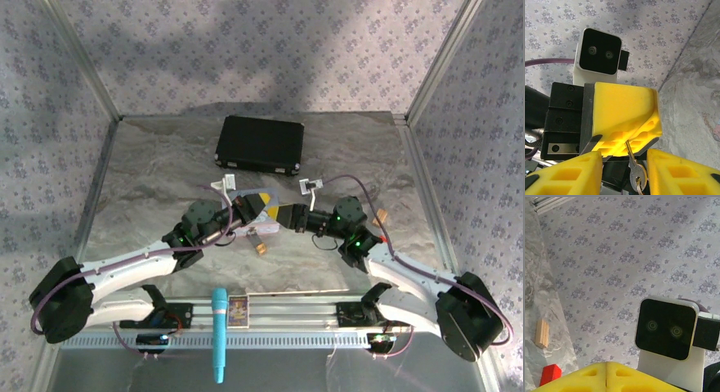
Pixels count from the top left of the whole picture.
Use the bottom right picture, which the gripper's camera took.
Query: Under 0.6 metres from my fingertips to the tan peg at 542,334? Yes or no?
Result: yes
